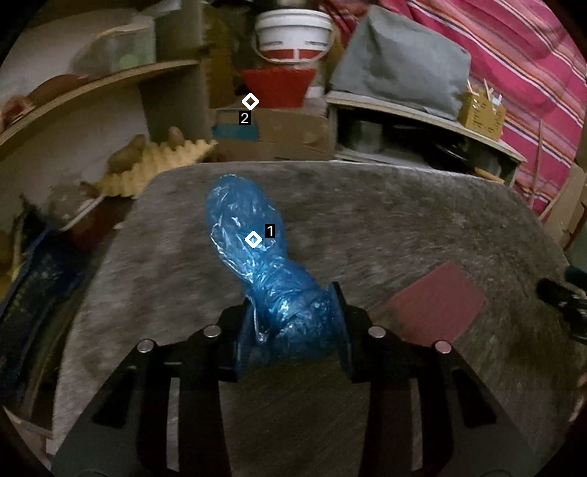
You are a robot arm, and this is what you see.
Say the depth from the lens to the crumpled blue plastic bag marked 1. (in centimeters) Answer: Approximately 12.7 centimetres
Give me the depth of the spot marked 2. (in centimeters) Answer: Approximately 67.6 centimetres
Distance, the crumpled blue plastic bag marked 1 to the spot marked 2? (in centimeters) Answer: Approximately 72.8 centimetres
